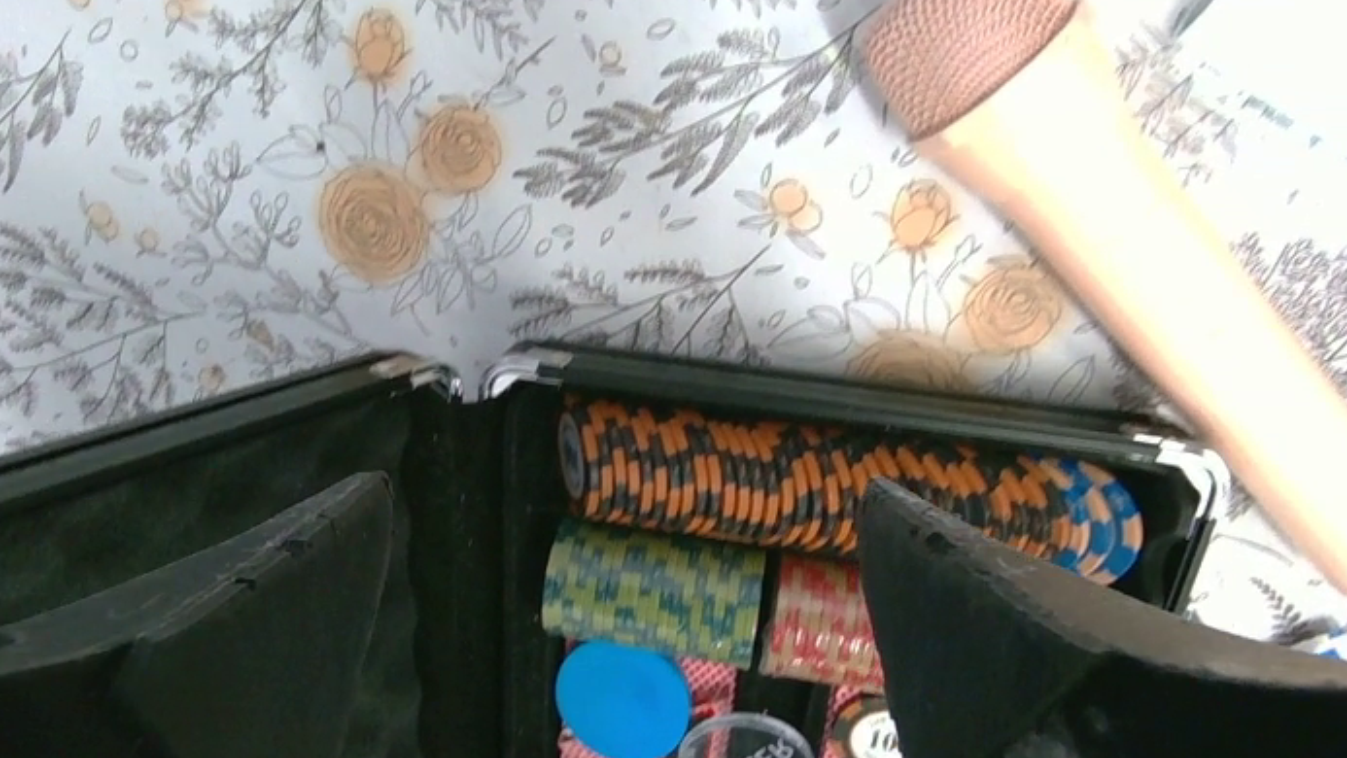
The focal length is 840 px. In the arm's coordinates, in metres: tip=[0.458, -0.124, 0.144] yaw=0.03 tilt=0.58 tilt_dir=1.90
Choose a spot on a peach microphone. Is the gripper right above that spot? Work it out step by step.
Peach microphone: pixel (988, 63)
Spot straight below the gripper: (700, 318)
Gap right in the image: about 0.069 m
Gap up in the image: about 0.074 m
Image right, in the arm's axes = (cos(yaw), sin(yaw)) = (cos(0.03), sin(0.03)) = (1.000, 0.030)
Image up, in the arm's axes = (-sin(yaw), cos(yaw)) = (-0.030, 1.000)
Move = gap right * image right + gap up * image up = 0.069 * (1.000, 0.030) + 0.074 * (-0.030, 1.000) = (0.067, 0.076) m
Goal = tip + move = (0.458, -0.124) + (0.067, 0.076) = (0.525, -0.048) m
Length of the move = sqrt(0.067^2 + 0.076^2) = 0.101 m
Lined up (within 0.02 m)? 0.101 >= 0.02, so no
